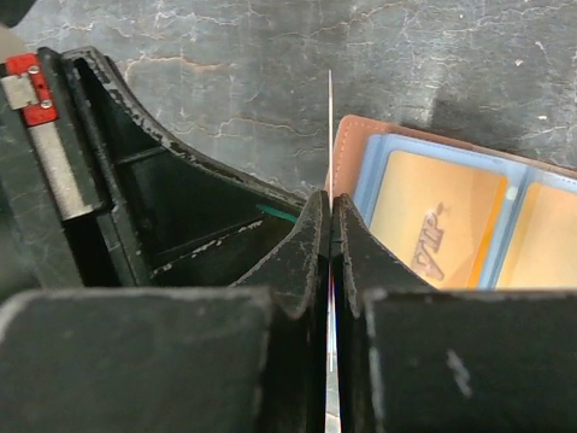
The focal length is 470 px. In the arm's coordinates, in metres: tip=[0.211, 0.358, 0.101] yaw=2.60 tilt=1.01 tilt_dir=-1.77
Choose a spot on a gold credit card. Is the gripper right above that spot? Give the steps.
Gold credit card: at (437, 209)
Where the gripper would land: (407, 193)
Error right in the image ≈ 0.014 m
Error up in the image ≈ -0.007 m
Image right, in the arm's axes = (cos(yaw), sin(yaw)) = (cos(2.60), sin(2.60)) = (-0.857, 0.516)
Image up, in the arm's axes = (-sin(yaw), cos(yaw)) = (-0.516, -0.857)
Move = error right × image right + error up × image up = 0.014 × (-0.857, 0.516) + (-0.007) × (-0.516, -0.857) = (-0.008, 0.013) m
New position = tip + move = (0.211, 0.358) + (-0.008, 0.013) = (0.203, 0.371) m
Distance to move = √((-0.008)² + 0.013²) = 0.015 m
Lined up (within 0.02 m)? 0.015 < 0.02, so yes
